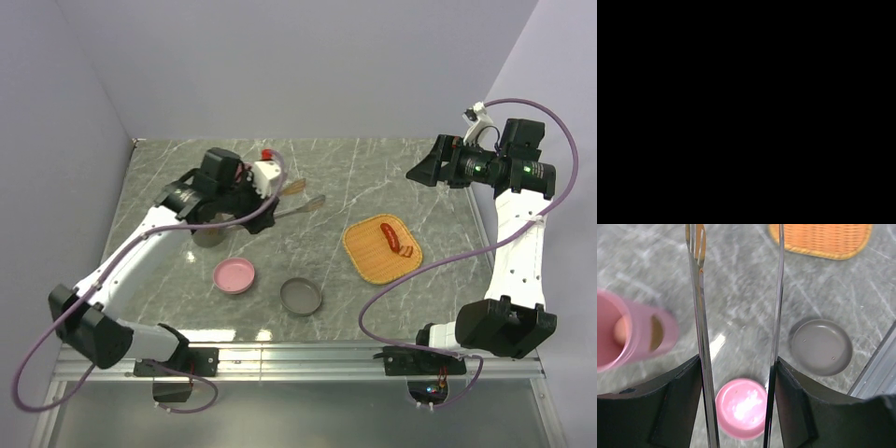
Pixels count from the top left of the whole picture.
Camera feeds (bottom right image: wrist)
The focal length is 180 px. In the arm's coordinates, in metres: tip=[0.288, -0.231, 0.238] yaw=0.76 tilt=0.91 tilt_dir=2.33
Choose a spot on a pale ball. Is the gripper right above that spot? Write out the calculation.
Pale ball: at (620, 330)
Where the gripper would land: (744, 349)
Gap right in the image: about -0.221 m
Gap up in the image: about 0.033 m
Image right, in the arm's axes = (cos(yaw), sin(yaw)) = (cos(0.76), sin(0.76)) = (0.725, 0.689)
Image up, in the arm's axes = (-sin(yaw), cos(yaw)) = (-0.689, 0.725)
Move = gap right * image right + gap up * image up = -0.221 * (0.725, 0.689) + 0.033 * (-0.689, 0.725) = (-0.183, -0.128) m
Target = tip + move = (0.288, -0.231) + (-0.183, -0.128) = (0.105, -0.359) m
Distance to move = sqrt((-0.183)^2 + (-0.128)^2) = 0.223 m
Lined up (within 0.02 m)? 0.223 >= 0.02, so no
